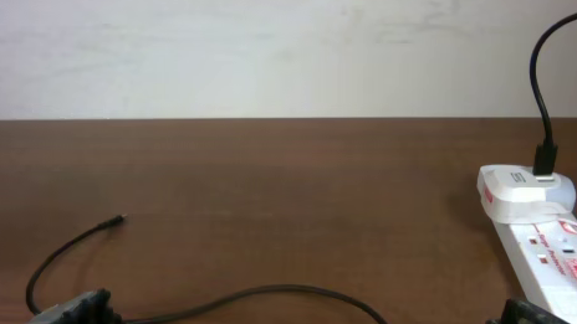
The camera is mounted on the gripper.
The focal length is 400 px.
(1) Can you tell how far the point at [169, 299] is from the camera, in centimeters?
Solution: About 32.5 cm.
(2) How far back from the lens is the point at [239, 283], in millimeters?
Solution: Its depth is about 334 mm.
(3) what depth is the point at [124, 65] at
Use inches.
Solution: Estimated at 24.6 in.
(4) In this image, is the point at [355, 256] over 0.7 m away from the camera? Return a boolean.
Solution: False
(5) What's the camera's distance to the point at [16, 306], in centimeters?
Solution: Depth: 33.2 cm.
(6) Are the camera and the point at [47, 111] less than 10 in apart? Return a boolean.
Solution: False
